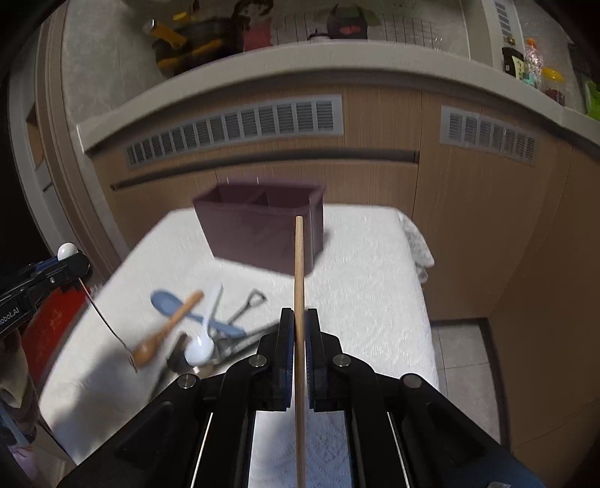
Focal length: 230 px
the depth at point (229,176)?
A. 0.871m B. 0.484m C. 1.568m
B. 0.484m
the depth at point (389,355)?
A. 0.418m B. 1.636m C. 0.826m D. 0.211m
D. 0.211m
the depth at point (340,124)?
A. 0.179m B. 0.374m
B. 0.374m
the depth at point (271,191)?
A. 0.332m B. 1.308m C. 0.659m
A. 0.332m
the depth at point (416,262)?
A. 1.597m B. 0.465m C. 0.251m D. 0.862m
B. 0.465m
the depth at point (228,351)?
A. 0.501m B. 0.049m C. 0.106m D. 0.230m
D. 0.230m
